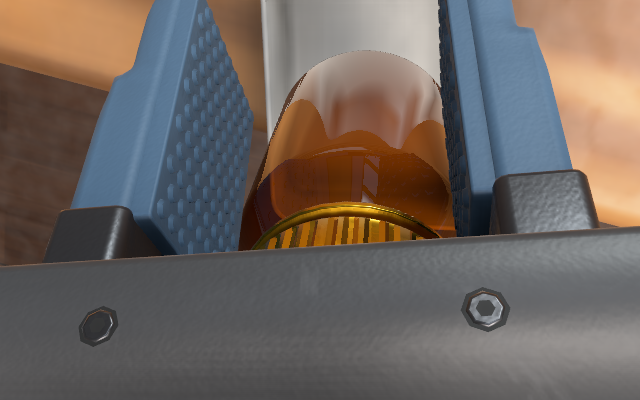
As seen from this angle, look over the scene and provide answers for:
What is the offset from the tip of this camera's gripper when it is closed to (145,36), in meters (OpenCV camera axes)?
(-0.034, 0.003, -0.018)

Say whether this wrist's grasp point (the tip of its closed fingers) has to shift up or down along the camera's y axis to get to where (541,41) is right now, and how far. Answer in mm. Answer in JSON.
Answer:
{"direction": "up", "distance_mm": 28}

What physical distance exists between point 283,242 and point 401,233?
21 millimetres

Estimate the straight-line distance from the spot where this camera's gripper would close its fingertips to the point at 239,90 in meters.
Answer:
0.023

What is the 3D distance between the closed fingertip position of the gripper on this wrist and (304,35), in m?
0.117

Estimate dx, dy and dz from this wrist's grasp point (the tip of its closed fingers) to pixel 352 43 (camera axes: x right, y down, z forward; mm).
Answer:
(10, -29, 111)

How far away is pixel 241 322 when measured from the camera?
0.219 ft

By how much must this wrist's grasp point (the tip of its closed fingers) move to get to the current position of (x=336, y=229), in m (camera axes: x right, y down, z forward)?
(0.000, 0.037, -0.020)

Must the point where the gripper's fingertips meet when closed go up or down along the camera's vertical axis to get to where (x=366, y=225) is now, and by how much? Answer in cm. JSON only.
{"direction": "down", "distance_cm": 3.7}

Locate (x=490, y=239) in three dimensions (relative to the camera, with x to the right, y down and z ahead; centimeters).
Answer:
(1.9, 0.4, 6.7)

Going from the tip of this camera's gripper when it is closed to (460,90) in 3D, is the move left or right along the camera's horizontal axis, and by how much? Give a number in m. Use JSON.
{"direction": "right", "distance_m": 0.018}

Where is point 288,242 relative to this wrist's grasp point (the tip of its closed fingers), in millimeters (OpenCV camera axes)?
(-8, 40, -18)

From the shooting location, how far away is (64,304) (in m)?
0.072

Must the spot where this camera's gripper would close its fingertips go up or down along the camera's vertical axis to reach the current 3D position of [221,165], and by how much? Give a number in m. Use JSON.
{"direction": "down", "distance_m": 0.025}

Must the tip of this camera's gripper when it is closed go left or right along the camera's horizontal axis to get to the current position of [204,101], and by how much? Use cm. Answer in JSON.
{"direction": "left", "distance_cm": 2.4}

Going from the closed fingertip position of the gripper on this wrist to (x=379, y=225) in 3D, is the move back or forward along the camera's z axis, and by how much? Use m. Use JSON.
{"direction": "back", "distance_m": 0.017}

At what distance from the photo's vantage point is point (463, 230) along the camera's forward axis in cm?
9.1

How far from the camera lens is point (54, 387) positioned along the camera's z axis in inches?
2.62
